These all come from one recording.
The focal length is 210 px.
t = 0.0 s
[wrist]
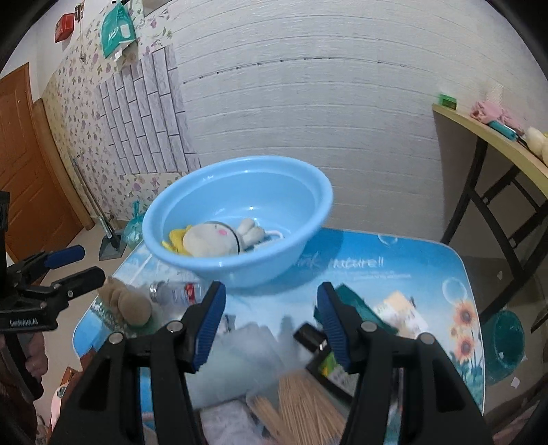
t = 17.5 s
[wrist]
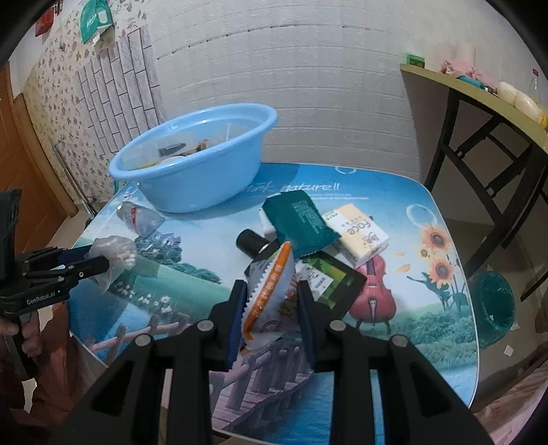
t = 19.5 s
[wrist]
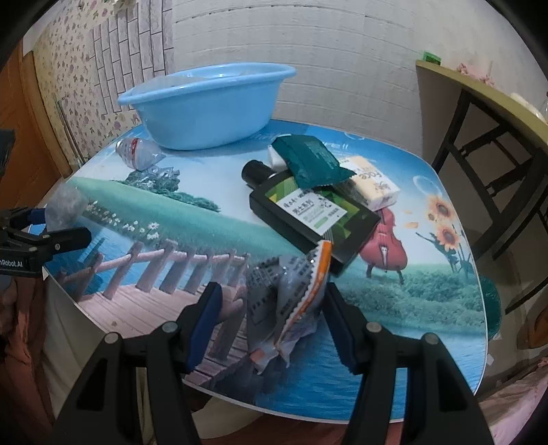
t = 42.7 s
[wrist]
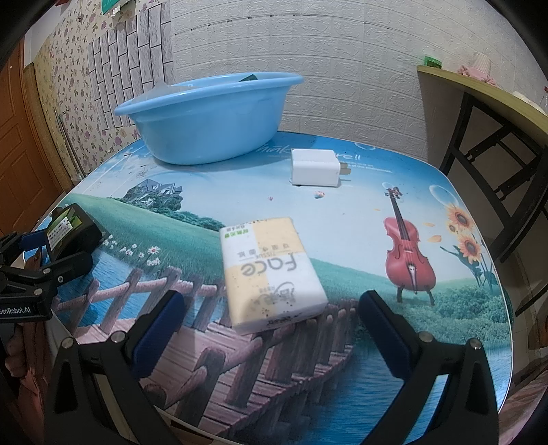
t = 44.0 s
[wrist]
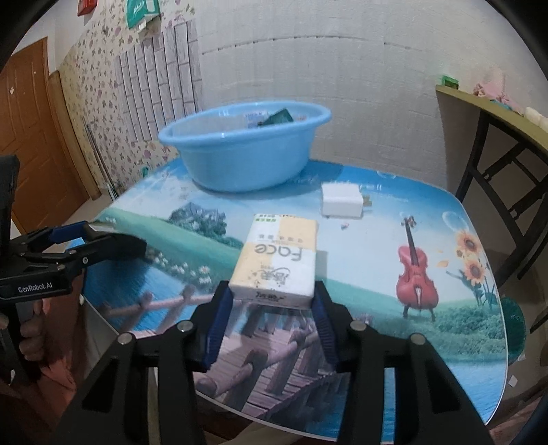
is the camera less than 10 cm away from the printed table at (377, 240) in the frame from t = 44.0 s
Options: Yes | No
No
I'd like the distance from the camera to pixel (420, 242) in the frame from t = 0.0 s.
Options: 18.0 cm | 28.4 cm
28.4 cm
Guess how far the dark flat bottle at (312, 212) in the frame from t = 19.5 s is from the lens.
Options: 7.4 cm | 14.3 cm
14.3 cm
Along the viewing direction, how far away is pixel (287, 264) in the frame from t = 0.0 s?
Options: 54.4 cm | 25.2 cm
25.2 cm
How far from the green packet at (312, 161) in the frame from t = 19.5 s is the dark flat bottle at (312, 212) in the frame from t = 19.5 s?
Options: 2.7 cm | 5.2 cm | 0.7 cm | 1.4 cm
5.2 cm
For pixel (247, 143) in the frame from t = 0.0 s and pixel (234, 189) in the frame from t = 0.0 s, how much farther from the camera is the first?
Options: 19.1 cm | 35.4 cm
35.4 cm
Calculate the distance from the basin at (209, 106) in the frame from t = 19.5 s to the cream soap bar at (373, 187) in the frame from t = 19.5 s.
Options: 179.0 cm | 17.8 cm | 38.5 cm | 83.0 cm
17.8 cm
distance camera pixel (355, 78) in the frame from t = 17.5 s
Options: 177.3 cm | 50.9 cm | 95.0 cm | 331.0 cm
50.9 cm
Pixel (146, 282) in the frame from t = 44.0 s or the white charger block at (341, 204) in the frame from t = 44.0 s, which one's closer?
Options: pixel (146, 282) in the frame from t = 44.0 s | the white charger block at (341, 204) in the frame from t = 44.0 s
pixel (146, 282) in the frame from t = 44.0 s
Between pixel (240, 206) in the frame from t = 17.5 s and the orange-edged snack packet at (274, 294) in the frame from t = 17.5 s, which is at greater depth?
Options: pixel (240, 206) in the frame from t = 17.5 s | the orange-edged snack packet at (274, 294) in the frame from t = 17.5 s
pixel (240, 206) in the frame from t = 17.5 s
